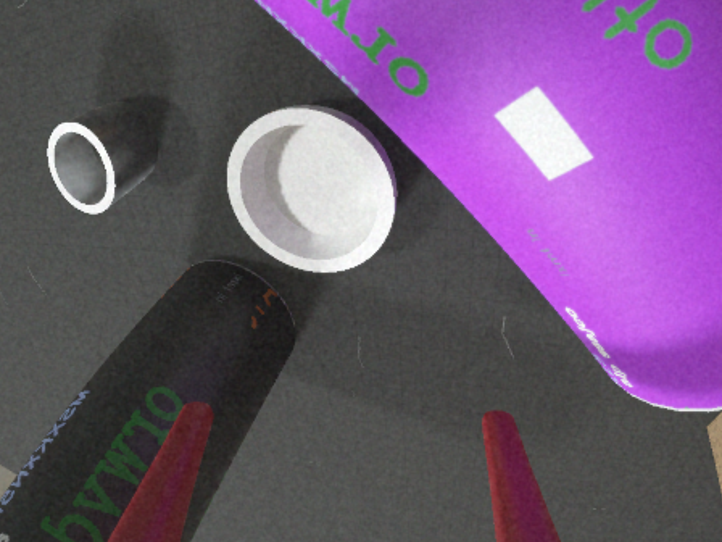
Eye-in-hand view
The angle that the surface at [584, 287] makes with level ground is 39°.
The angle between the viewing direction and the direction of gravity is 38°.
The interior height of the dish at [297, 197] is 1 cm.
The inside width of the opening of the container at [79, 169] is 3 cm.
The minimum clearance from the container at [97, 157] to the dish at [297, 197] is 4 cm.
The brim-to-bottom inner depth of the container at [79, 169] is 2 cm.
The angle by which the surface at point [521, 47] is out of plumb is 80°.
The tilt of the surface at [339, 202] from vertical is 90°.
